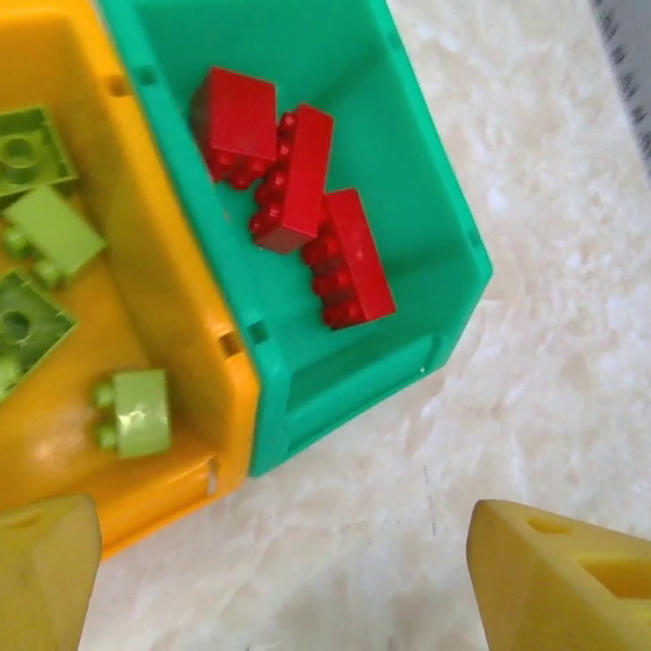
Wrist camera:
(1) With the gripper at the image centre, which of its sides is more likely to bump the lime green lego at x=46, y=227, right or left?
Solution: Left
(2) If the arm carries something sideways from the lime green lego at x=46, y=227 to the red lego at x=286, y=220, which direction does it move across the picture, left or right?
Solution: Right
